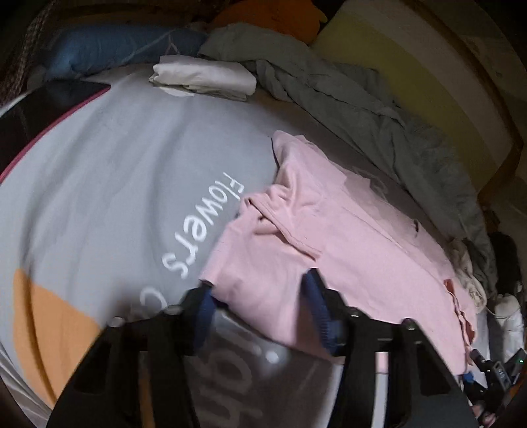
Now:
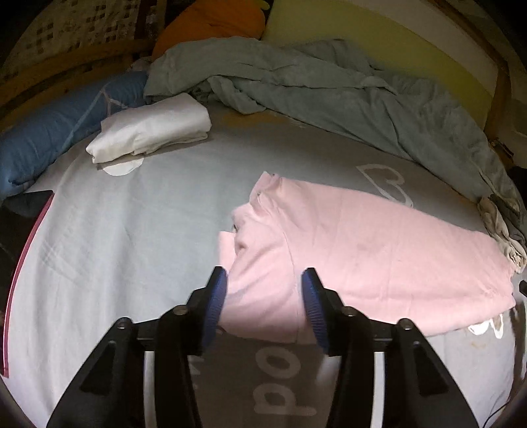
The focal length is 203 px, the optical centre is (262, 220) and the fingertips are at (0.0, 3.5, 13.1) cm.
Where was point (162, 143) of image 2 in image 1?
[212, 89]
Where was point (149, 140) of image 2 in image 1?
[205, 82]
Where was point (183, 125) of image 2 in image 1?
[236, 82]
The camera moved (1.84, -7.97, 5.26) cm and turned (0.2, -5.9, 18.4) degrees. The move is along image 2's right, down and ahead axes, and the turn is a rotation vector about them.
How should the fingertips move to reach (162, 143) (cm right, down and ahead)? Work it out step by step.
Same point in image 1: (212, 89)
Lens distortion: too large to triangulate
Estimated depth ≈ 23.6 cm
Right of the camera ≈ -13.4 cm
Down from the camera ≈ -10.3 cm
Offset = (right, down, depth) - fingertips = (-13.4, -10.3, 23.6) - (0.0, 3.5, 13.1) = (-13.4, -13.8, 10.5) cm
Is that point where the fingertips would close? no
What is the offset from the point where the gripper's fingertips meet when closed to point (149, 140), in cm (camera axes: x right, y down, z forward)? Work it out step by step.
Same point in image 1: (205, 82)
Lens distortion: too large to triangulate
Estimated depth ≈ 21.7 cm
Right of the camera ≈ -14.4 cm
Down from the camera ≈ -10.2 cm
Offset = (right, down, depth) - fingertips = (-14.4, -10.2, 21.7) - (0.0, 3.5, 13.1) = (-14.4, -13.7, 8.6) cm
Is that point where the fingertips would close? no
